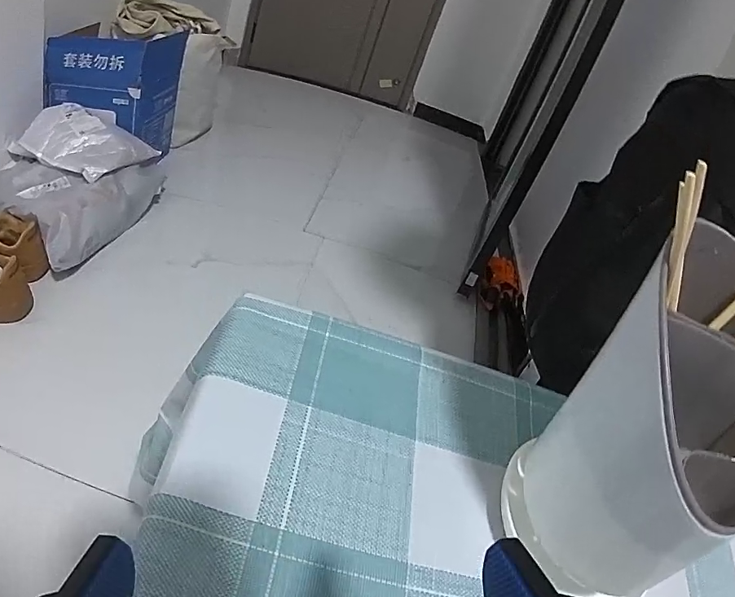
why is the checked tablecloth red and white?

it's actually green and white

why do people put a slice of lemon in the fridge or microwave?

it helps freshen the air and cut down on bad smells.

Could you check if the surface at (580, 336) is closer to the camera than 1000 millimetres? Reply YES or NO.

YES.

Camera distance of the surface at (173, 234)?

Around 1045 millimetres.

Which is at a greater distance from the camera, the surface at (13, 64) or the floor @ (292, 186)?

The floor @ (292, 186).

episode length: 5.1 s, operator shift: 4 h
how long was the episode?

the episode was 5.1 s long.

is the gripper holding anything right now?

no, nothing

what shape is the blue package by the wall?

boxy, like a cuboid

